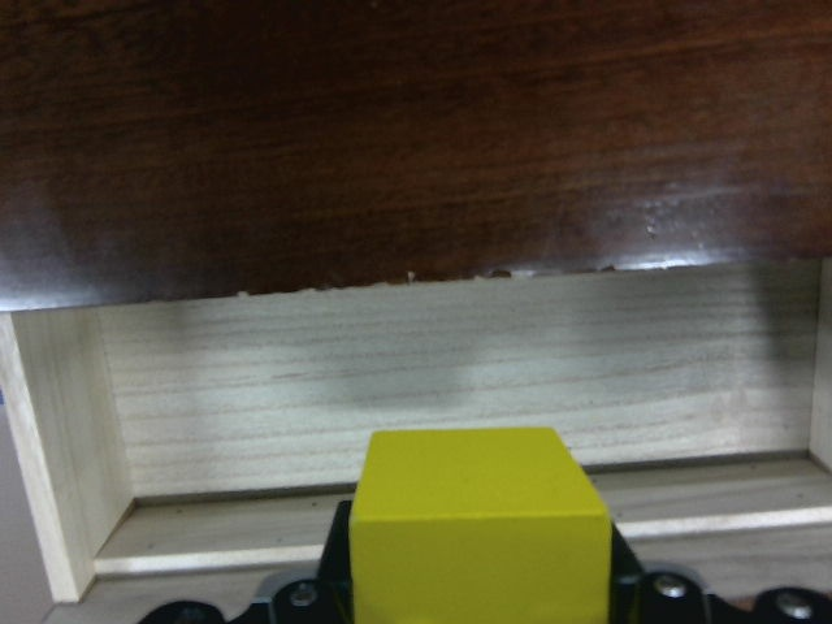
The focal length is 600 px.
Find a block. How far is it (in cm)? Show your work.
Location: (481, 525)
Opposite edges: (350, 525), (610, 525)
Apparent span = 610 - 350 = 260 px
True span ≈ 5.0 cm
Distance from the camera = focal length · true span / apparent span = 600 · 5.0 / 260 = 11.5 cm
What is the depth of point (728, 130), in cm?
15.5
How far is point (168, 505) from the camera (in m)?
0.274
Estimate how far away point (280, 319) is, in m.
0.259
